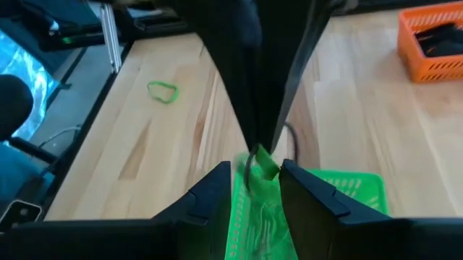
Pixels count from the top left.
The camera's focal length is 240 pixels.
Operator: what in-plane offset gets the end effector aligned with the orange basket at (434, 43) in the wrist cam view
Robot: You'd go 28.3 cm to the right and 5.5 cm up.
Operator: Along the gripper's pointing direction, how far is the fingertip plane from the orange basket at (434, 43)?
Robot: 27.4 cm or so.
